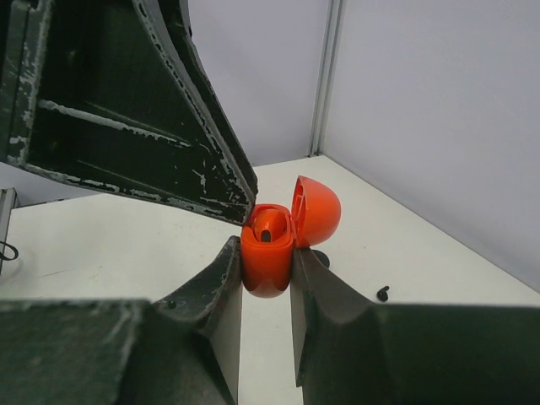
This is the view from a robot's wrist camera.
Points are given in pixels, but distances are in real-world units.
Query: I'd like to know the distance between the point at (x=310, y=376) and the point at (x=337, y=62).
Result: 85.3 cm
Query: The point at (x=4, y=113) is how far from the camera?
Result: 9.7 cm
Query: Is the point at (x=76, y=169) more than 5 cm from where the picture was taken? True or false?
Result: True
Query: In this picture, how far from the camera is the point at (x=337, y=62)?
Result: 82.0 cm
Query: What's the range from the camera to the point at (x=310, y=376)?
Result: 8.1 cm
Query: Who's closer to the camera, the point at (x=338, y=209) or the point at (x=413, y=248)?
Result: The point at (x=338, y=209)
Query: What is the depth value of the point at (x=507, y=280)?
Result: 51.8 cm
